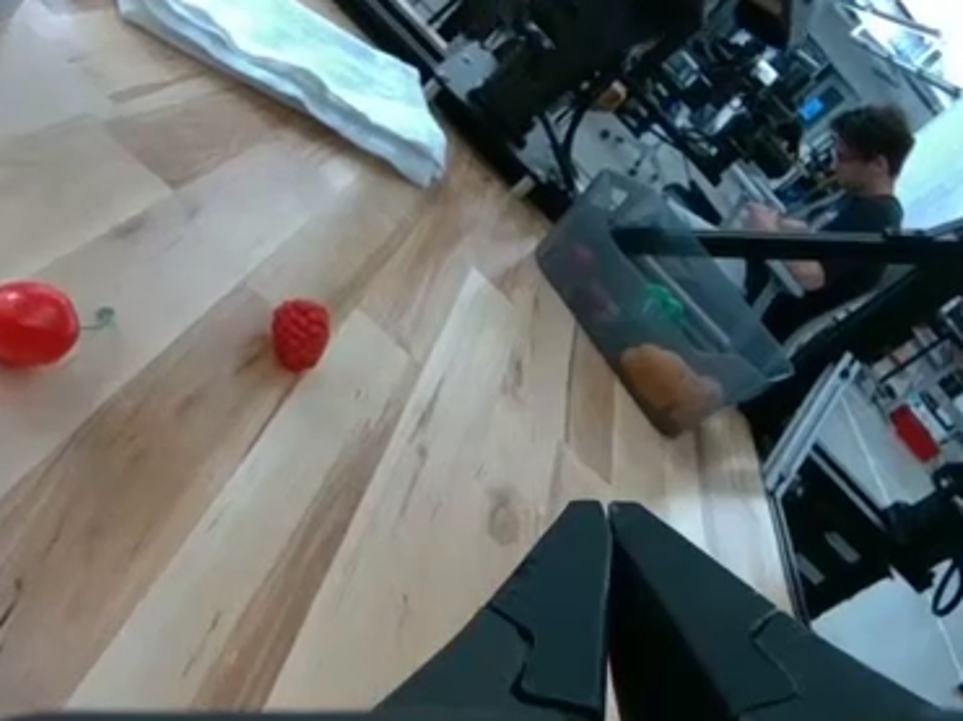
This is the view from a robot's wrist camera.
Question: To bring the red cherry at x=27, y=322 horizontally closer to the red berry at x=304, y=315, is moving it leftward in the image the wrong way? Answer in JSON.
Answer: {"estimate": "yes"}

Question: Turning the picture a quarter turn counterclockwise, is the red cherry at x=27, y=322 then below or above the red berry? Answer in JSON.
Answer: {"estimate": "below"}

